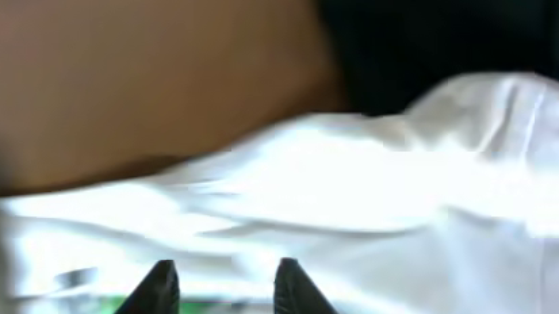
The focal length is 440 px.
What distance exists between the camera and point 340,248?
208 mm

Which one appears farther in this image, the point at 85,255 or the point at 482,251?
the point at 85,255

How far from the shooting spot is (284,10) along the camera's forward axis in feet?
0.721

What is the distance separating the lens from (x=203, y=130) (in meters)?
0.234

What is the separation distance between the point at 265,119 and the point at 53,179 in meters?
0.151

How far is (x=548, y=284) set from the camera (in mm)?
182

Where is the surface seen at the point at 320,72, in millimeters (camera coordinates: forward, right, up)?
(214, 19, 41)

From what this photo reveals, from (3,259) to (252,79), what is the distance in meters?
0.215

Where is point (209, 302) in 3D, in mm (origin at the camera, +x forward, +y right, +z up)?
(225, -36, -74)

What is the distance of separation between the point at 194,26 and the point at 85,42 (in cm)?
7.9

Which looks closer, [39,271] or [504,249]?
[504,249]

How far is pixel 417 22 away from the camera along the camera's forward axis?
0.200 metres

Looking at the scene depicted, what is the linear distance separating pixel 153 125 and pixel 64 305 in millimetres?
130

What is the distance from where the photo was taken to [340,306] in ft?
0.671

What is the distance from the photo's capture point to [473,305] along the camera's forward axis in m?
0.188

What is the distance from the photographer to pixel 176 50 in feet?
0.789

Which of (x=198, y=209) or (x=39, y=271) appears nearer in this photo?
(x=198, y=209)

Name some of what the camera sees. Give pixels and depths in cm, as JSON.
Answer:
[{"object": "white shirt", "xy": [448, 190], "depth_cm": 19.0}]
